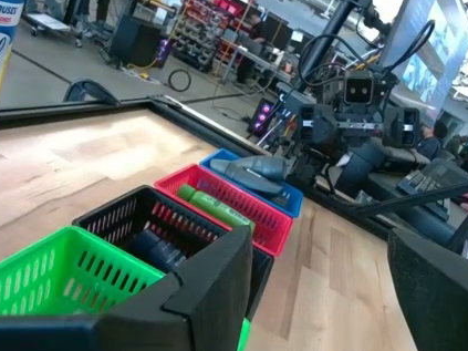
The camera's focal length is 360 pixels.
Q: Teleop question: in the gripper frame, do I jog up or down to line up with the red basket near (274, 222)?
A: down
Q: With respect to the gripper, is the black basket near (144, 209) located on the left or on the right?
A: left
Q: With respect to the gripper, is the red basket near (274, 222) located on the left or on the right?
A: left
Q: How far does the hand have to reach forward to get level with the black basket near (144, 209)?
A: 22.6 centimetres
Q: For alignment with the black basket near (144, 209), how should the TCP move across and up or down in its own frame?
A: left by 15.4 centimetres; down by 9.4 centimetres
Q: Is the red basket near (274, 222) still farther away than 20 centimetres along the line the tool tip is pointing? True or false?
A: true
